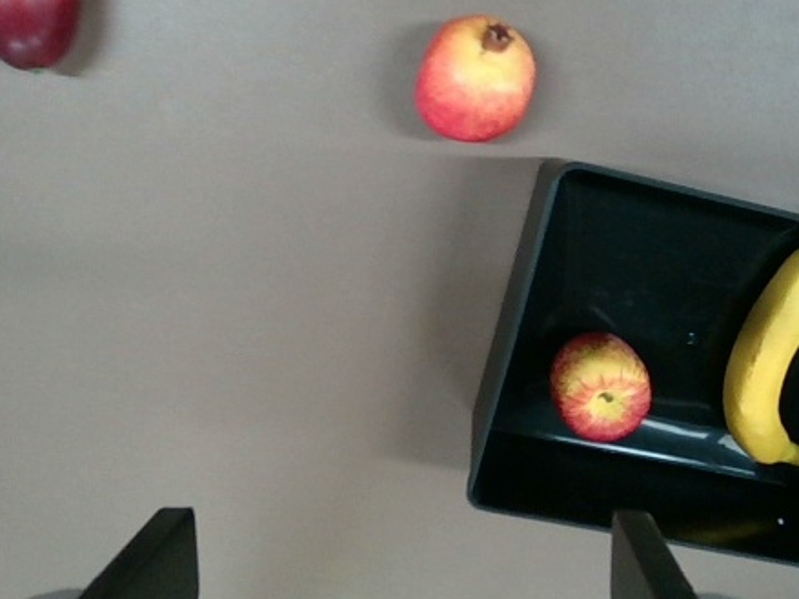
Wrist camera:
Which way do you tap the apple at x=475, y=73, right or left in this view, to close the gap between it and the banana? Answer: right
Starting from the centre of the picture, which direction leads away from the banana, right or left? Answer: left
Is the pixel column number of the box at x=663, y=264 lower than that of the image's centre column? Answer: no
